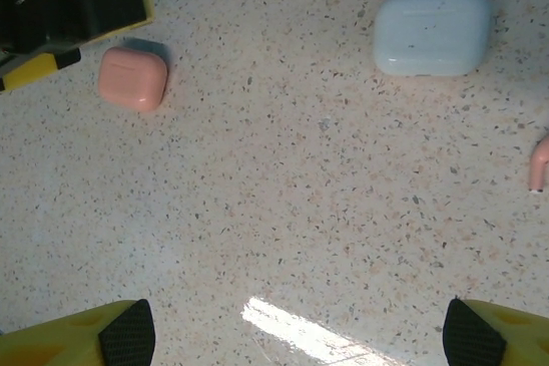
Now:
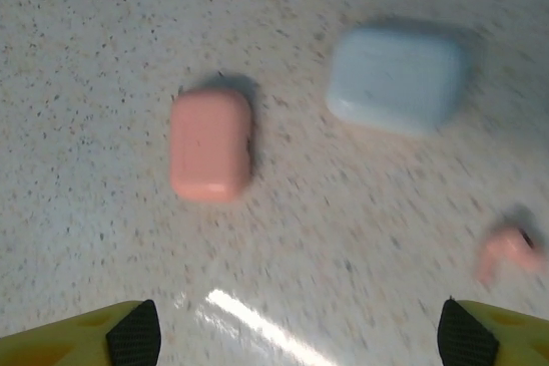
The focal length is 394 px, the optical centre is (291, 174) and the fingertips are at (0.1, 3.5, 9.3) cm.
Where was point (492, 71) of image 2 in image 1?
[515, 11]
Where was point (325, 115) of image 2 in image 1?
[375, 76]
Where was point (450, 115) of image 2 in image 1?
[484, 54]
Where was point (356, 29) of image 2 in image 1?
out of view
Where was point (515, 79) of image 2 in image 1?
[536, 14]
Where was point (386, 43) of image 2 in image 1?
[419, 3]
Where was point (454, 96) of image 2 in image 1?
[485, 38]
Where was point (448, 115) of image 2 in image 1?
[482, 55]
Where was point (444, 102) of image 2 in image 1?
[477, 44]
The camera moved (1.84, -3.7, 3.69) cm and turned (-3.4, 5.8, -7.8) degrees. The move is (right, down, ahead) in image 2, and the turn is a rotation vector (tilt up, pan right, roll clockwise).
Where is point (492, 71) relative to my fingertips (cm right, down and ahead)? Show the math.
Same point in image 1: (515, 11)
Lens distortion: small
With the camera's turn undone = (515, 11) rotated by (3.4, -5.8, 7.8) degrees = (490, 21)
Parallax in y = 21 - 71 = -50 px
Pixels from centre = 21 - 174 = -153 px
Depth = (focal length · move down - pixels from centre · move ahead) / parallax = (394 · (-3.7) - (-153) · 3.69) / (-50) = (-1457.8 - (-564.57)) / (-50) = -893.23 / (-50) = 17.9 cm
Right of the camera = (x - centre x) · depth / focal length = (492 - 291) · 17.9 / 394 = 9.1 cm
Down from the camera = (y - centre y) · depth / focal length = (71 - 174) · 17.9 / 394 = -4.7 cm
Offset = (right, down, depth) - fingertips = (9.1, -4.7, 17.9) - (0.1, 3.5, 9.3) = (9.0, -8.2, 8.6) cm
Between the fingers? no
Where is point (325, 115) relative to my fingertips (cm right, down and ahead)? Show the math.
Same point in image 1: (375, 76)
Lens distortion: small
With the camera's turn undone = (375, 76) rotated by (3.4, -5.8, 7.8) degrees = (349, 63)
Parallax in y = 63 - 115 = -52 px
Pixels from centre = 63 - 174 = -111 px
Depth = (focal length · move down - pixels from centre · move ahead) / parallax = (394 · (-3.7) - (-111) · 3.69) / (-52) = (-1457.8 - (-409.59)) / (-52) = -1048.21 / (-52) = 20.2 cm
Right of the camera = (x - centre x) · depth / focal length = (325 - 291) · 20.2 / 394 = 1.7 cm
Down from the camera = (y - centre y) · depth / focal length = (115 - 174) · 20.2 / 394 = -3.0 cm
Offset = (right, down, depth) - fingertips = (1.7, -3.0, 20.2) - (0.1, 3.5, 9.3) = (1.6, -6.5, 10.9) cm
Between the fingers? no
